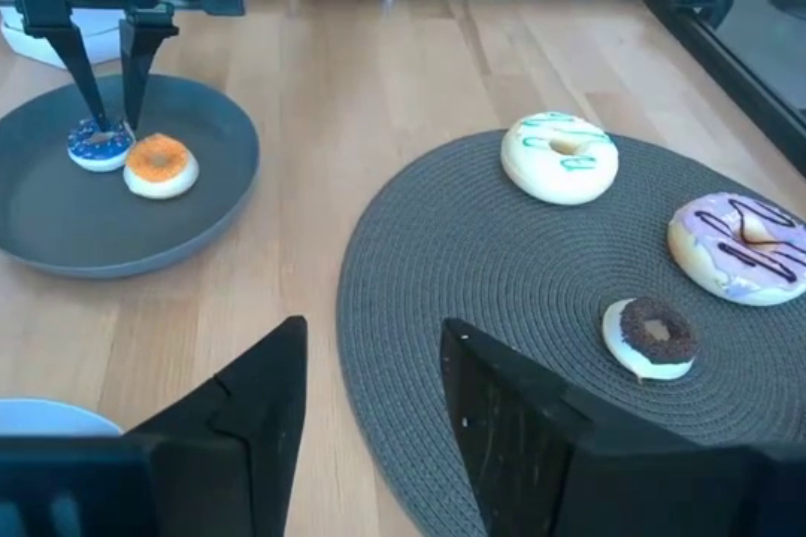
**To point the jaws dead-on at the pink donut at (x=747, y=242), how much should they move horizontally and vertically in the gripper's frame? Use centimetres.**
right by 25.4 / down by 3.5

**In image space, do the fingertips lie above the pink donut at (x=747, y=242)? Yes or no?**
no

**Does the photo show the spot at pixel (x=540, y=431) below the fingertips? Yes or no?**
yes

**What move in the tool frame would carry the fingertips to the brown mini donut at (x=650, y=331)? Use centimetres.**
right by 16.9 / down by 7.3 / forward by 14.9

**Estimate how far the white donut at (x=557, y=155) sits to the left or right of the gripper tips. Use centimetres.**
right by 15.0

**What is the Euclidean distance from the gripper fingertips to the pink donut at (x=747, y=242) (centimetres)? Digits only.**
32.5

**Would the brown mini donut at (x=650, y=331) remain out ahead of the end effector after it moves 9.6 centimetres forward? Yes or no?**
yes

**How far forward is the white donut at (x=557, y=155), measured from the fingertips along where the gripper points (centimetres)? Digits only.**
25.8

